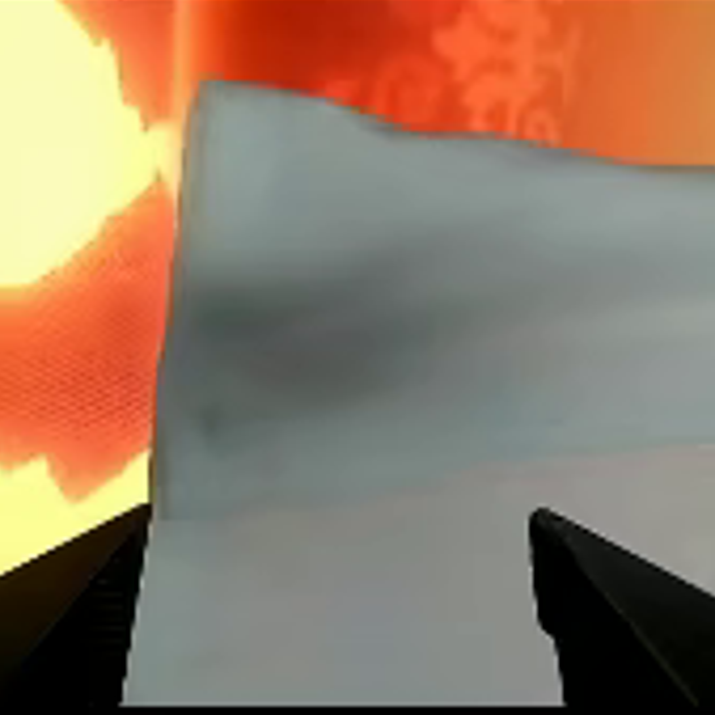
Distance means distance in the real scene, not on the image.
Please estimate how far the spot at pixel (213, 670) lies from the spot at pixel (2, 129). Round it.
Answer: 16 centimetres
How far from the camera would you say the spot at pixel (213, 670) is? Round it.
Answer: 30 centimetres
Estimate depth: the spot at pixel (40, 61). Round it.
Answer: 25 centimetres
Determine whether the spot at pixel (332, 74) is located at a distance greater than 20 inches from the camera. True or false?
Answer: False
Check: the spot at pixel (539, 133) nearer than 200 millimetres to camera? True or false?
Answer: False
